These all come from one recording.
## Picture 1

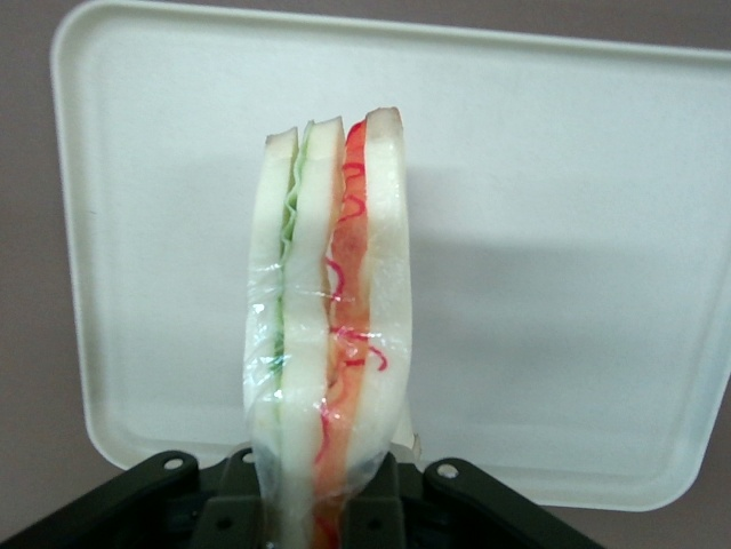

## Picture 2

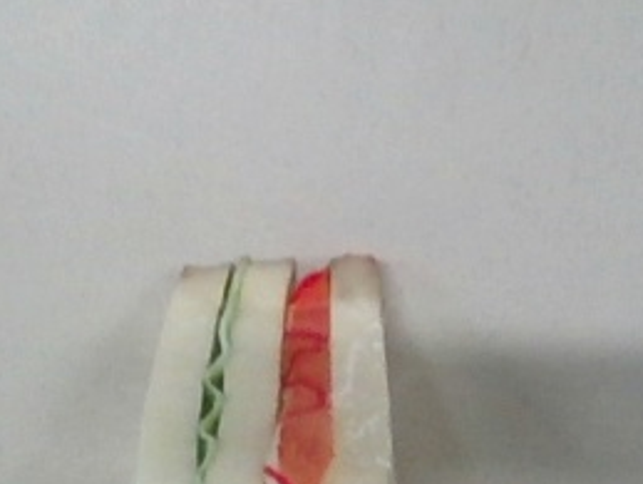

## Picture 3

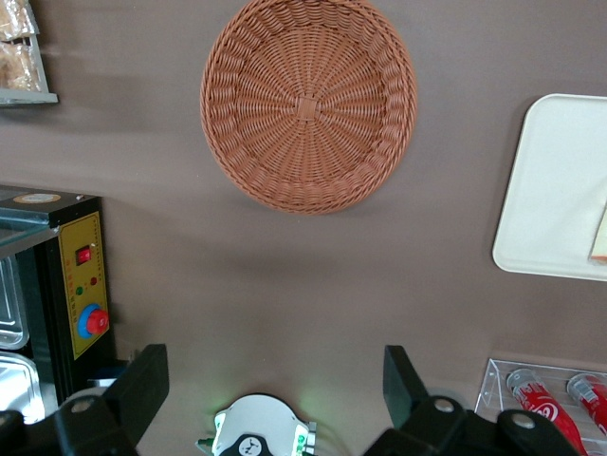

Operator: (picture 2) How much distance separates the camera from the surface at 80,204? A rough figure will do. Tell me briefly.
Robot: 228 mm, roughly.
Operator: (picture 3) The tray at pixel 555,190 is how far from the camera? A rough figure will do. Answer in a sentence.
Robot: The depth is 546 mm.
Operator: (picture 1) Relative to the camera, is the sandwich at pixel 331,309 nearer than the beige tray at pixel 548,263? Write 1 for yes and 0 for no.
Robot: 1
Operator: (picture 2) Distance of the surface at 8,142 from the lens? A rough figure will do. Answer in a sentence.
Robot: I'd say 228 mm.
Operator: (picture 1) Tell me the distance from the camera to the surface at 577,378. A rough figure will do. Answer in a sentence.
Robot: It's about 268 mm away.
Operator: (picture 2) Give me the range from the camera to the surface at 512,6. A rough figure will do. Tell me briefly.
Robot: 222 mm or so.
